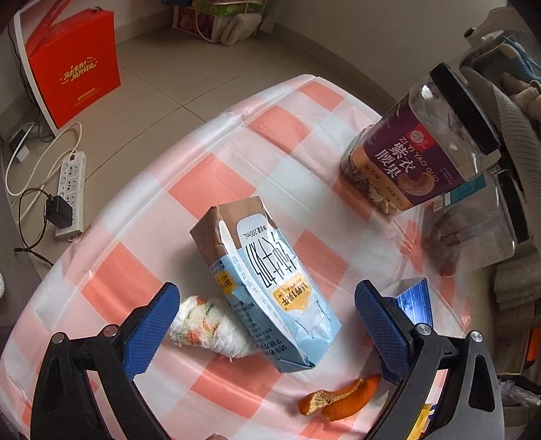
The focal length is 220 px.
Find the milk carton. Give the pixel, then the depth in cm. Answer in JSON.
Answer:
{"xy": [268, 294], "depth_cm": 12.0}

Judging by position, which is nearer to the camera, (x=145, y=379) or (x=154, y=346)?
(x=154, y=346)

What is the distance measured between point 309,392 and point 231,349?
0.09 meters

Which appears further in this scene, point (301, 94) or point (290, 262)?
point (301, 94)

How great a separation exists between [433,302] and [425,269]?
0.168 ft

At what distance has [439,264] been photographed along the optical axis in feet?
0.79

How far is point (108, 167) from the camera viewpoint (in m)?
0.40

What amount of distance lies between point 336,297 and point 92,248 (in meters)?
0.21

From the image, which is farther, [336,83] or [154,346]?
[336,83]

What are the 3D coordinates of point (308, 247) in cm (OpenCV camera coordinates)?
(3.3, 2.4, 19.0)

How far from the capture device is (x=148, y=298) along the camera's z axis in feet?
0.44

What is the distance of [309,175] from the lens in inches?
8.58

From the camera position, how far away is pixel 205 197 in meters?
0.17

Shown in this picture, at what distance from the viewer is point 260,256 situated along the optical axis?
0.422ft

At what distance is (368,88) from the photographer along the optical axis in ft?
2.77

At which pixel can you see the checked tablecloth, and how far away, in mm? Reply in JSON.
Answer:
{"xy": [207, 188], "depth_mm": 178}

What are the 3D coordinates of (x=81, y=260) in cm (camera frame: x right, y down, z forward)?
(-14.5, 3.0, 11.9)

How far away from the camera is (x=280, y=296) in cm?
12.3

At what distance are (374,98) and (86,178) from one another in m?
1.18
